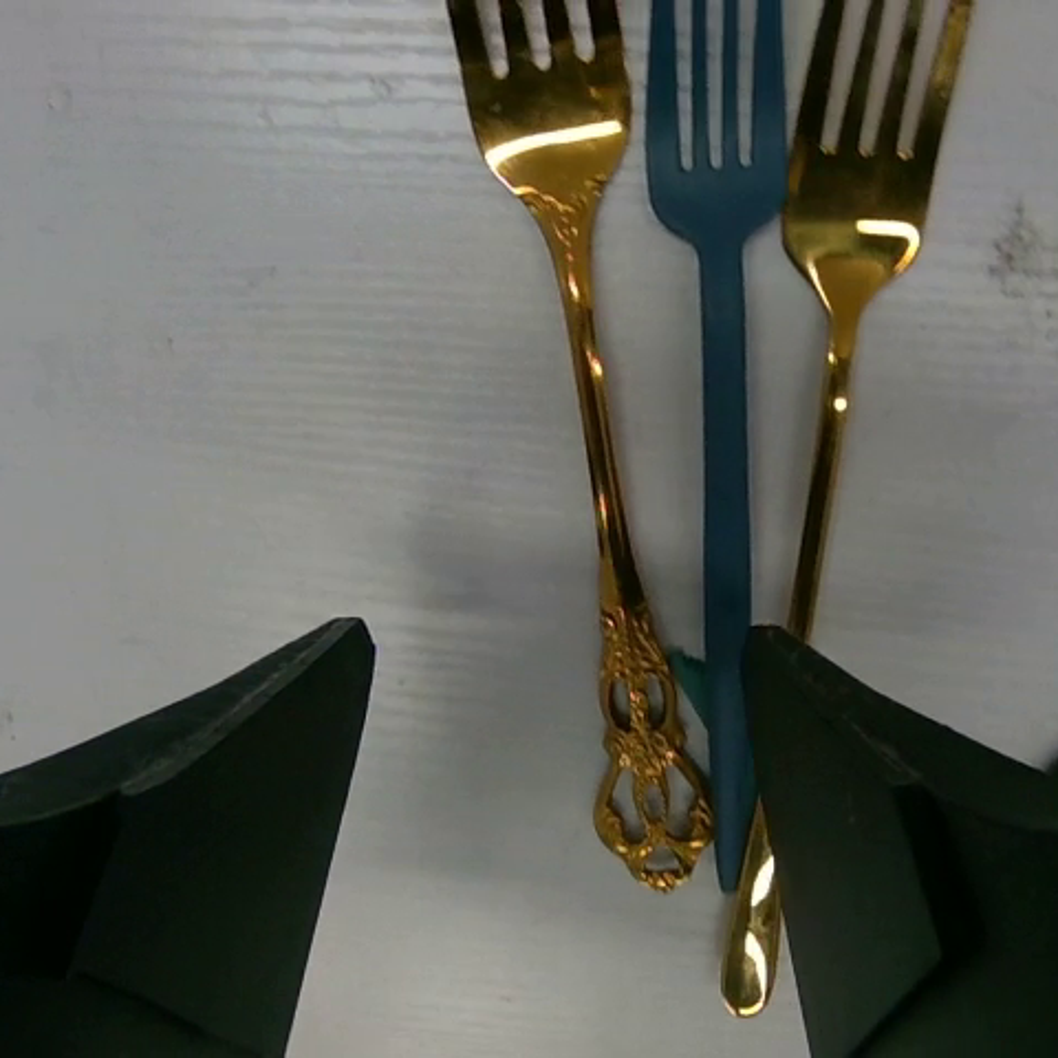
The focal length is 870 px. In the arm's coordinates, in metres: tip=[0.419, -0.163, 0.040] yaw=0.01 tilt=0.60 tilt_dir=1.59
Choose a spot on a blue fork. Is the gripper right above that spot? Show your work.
Blue fork: pixel (710, 208)
Going straight down, the gripper lands at: (559, 604)
Gap right in the image ≈ 0.026 m
Gap up in the image ≈ 0.072 m
Image right, in the arm's axes = (cos(yaw), sin(yaw)) = (cos(0.01), sin(0.01)) = (1.000, 0.010)
Image up, in the arm's axes = (-sin(yaw), cos(yaw)) = (-0.010, 1.000)
Move = gap right × image right + gap up × image up = 0.026 × (1.000, 0.010) + 0.072 × (-0.010, 1.000) = (0.025, 0.072) m
New position = tip + move = (0.419, -0.163) + (0.025, 0.072) = (0.444, -0.091) m
Length of the move = √(0.025² + 0.072²) = 0.076 m
Lined up (within 0.02 m)? 0.076 ≥ 0.02, so no
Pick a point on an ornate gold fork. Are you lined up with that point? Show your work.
Ornate gold fork: pixel (547, 126)
Going straight down, the gripper lands at: (559, 604)
Gap right in the image ≈ -0.001 m
Gap up in the image ≈ 0.084 m
Image right, in the arm's axes = (cos(yaw), sin(yaw)) = (cos(0.01), sin(0.01)) = (1.000, 0.010)
Image up, in the arm's axes = (-sin(yaw), cos(yaw)) = (-0.010, 1.000)
Move = gap right × image right + gap up × image up = -0.001 × (1.000, 0.010) + 0.084 × (-0.010, 1.000) = (-0.002, 0.084) m
New position = tip + move = (0.419, -0.163) + (-0.002, 0.084) = (0.417, -0.079) m
Length of the move = √((-0.002)² + 0.084²) = 0.084 m
Lined up (within 0.02 m)? 0.084 ≥ 0.02, so no
